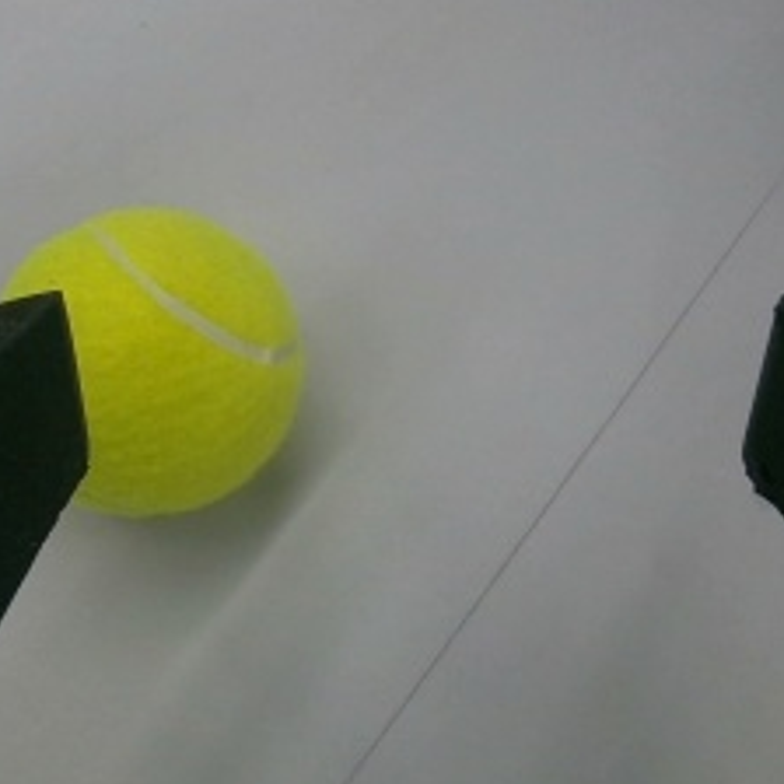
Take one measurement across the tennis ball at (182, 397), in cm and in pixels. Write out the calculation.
True size ≈ 6.2 cm
Opposite edges: (117, 212), (218, 499)
Size in the image = √((218 - 117)² + (499 - 212)²) = 304 px
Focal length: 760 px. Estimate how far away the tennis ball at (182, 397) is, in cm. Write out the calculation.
Depth = focal length × true size / size in the image = 760 × 6.2 / 304 = 15.5 cm
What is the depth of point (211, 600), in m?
0.183
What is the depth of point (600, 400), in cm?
20.9
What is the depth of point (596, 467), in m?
0.202
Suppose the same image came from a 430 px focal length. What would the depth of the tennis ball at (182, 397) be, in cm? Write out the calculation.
Depth = focal length × true size / size in the image = 430 × 6.2 / 304 = 8.8 cm
